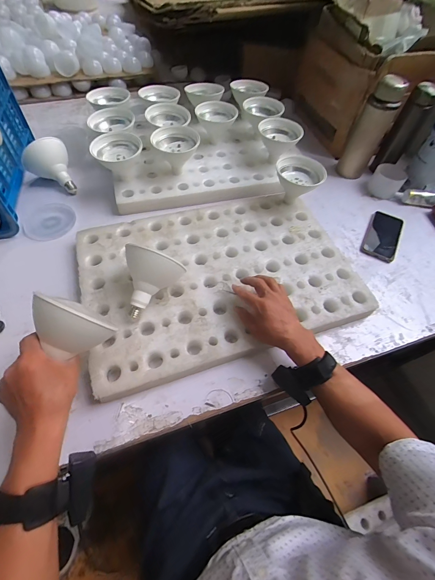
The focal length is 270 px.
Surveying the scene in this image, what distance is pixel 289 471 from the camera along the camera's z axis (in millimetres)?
517

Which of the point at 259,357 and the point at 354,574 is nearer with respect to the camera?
the point at 354,574

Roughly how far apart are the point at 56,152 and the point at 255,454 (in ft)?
2.796

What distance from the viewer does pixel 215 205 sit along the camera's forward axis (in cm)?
69.7

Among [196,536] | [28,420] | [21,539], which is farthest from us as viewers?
[196,536]

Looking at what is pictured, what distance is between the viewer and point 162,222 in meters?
0.650

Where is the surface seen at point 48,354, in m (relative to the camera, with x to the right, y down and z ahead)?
(-0.213, 0.082, 0.346)

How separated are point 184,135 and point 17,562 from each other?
30.83 inches

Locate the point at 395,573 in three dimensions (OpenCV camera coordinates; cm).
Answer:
(15.4, 24.5, 23.7)

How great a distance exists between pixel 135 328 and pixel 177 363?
10.2 cm

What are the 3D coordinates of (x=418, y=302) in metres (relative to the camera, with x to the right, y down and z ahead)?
(0.461, 0.028, 0.628)

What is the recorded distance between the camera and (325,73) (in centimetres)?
87.6

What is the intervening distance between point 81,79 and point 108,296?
0.996 metres

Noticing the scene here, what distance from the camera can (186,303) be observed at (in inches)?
20.68

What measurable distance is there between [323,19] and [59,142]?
87.0 centimetres

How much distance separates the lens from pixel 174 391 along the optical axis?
47.2 cm

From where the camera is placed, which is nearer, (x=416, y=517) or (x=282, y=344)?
(x=416, y=517)

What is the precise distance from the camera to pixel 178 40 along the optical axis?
3.844 ft

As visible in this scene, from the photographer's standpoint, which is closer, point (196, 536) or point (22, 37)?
point (196, 536)

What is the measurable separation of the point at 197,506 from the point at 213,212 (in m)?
0.608

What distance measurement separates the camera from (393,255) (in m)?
0.700

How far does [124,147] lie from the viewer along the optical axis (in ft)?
2.260

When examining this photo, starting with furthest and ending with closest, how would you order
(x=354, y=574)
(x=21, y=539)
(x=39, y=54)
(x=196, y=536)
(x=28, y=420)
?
1. (x=39, y=54)
2. (x=196, y=536)
3. (x=28, y=420)
4. (x=21, y=539)
5. (x=354, y=574)
